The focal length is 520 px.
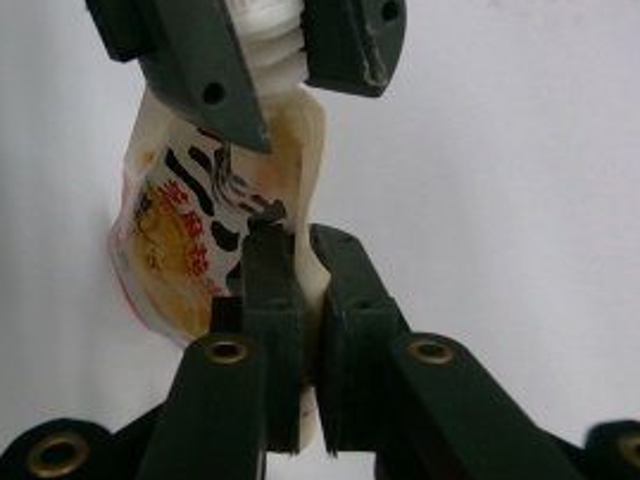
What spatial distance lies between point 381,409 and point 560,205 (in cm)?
29.9

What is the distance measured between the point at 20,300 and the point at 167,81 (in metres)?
0.183

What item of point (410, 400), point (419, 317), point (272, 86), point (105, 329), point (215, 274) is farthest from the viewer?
point (419, 317)

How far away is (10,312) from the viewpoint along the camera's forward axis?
20.5 cm

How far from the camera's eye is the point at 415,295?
11.05 inches

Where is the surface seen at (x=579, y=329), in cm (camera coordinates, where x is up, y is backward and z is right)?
(-5.0, -31.4, 14.5)

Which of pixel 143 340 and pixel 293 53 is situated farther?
pixel 143 340

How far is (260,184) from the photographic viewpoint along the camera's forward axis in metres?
0.096

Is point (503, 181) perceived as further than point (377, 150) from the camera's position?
Yes

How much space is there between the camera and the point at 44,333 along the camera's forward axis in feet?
0.681

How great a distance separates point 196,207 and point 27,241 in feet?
0.461

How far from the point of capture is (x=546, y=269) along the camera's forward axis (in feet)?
1.044

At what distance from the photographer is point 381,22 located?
0.079 metres

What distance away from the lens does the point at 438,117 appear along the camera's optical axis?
0.323 m

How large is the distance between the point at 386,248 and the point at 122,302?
0.139 m

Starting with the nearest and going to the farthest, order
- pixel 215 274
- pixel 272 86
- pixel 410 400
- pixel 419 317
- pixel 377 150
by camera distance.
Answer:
pixel 410 400
pixel 272 86
pixel 215 274
pixel 419 317
pixel 377 150

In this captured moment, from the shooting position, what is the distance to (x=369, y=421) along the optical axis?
0.078 metres

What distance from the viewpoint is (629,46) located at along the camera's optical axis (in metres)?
0.409

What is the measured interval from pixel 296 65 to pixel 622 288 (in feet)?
1.027

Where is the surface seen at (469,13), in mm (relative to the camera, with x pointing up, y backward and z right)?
(153, -360, 99)

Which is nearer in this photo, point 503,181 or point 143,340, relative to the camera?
point 143,340

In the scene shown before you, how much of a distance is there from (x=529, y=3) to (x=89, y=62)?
1.003 ft

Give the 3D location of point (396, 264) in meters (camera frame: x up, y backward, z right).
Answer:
(-0.013, -0.282, 0.039)
